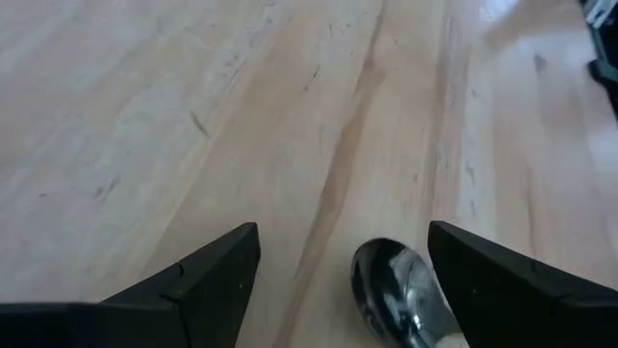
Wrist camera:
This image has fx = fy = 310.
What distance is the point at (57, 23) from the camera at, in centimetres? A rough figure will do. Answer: 10 centimetres.
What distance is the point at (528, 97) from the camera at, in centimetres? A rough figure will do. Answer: 20 centimetres.
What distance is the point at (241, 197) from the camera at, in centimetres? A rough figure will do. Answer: 11 centimetres.
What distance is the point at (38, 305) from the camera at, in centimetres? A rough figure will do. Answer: 4 centimetres.
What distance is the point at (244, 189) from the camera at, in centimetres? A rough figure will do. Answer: 11 centimetres.
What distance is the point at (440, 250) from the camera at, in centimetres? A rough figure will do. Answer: 10 centimetres.
